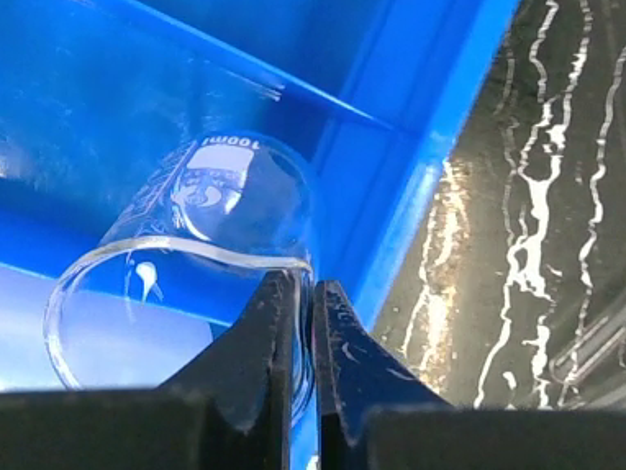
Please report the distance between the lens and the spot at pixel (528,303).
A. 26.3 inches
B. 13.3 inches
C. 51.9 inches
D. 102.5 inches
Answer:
B
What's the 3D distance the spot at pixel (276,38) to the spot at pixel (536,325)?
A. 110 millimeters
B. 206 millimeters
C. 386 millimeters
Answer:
B
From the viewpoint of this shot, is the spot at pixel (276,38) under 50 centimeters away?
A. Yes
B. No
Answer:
A
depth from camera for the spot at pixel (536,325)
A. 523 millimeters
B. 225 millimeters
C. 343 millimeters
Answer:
C
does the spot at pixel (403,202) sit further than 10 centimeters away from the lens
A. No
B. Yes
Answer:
B
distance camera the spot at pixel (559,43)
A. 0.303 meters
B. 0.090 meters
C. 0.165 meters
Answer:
A
